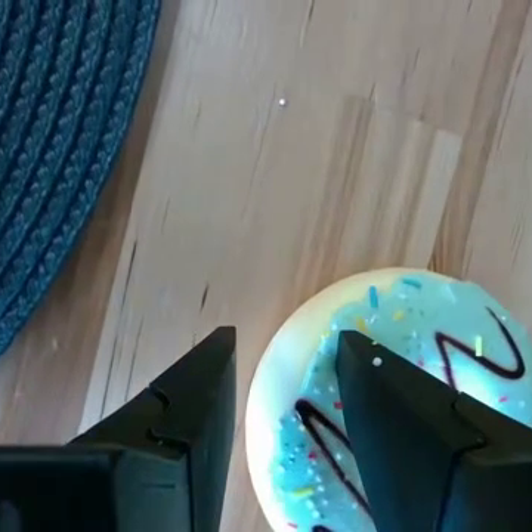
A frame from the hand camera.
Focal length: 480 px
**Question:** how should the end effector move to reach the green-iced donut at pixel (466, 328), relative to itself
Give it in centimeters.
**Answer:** right: 4.1 cm, then up: 0.3 cm, then forward: 0.7 cm

